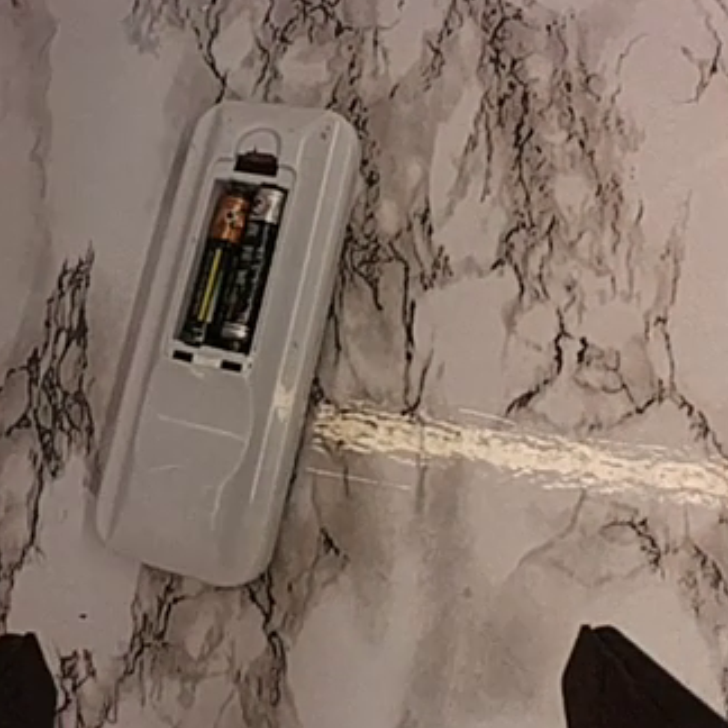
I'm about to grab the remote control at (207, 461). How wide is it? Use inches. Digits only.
2.0
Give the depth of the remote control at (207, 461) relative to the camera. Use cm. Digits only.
18.5
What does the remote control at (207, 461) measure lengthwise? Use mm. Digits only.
130
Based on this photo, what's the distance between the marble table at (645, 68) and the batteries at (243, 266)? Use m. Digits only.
0.137
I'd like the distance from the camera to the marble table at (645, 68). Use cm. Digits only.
21.2
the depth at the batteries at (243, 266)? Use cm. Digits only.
19.9
